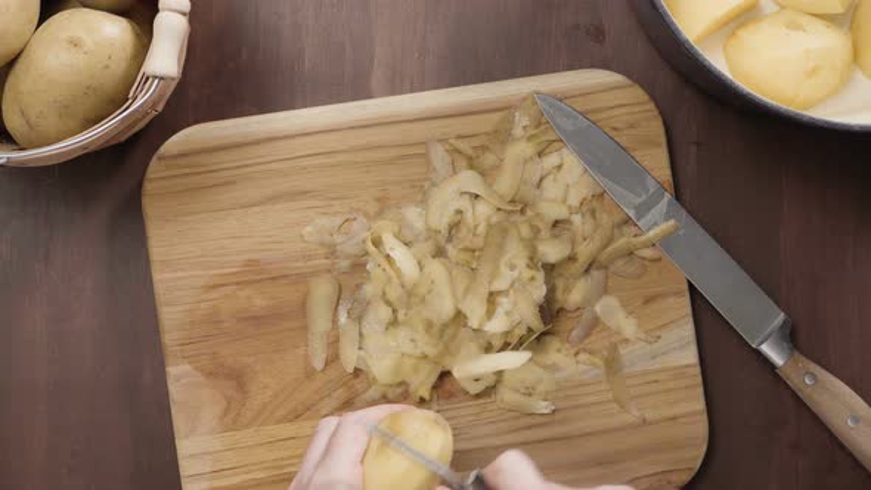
- How far from the camera would you say the cutting board edge is (inches)? No need to be exact.
- 30 inches from the camera.
- How far from the camera would you say the peeled potato at <790, 58> is (inches)? No need to be exact.
- 27 inches from the camera.
- How far from the camera would you say pixel <867, 304> is (inches)? No need to be exact.
- 31 inches from the camera.
- How far from the camera would you say pixel <102, 377> is (inches)? No need to be exact.
- 31 inches from the camera.
- How far from the camera would you say pixel <743, 350> is (inches)? No need to be exact.
- 31 inches from the camera.
- How far from the camera would you say pixel <489, 306> is (inches)? No need to be exact.
- 30 inches from the camera.
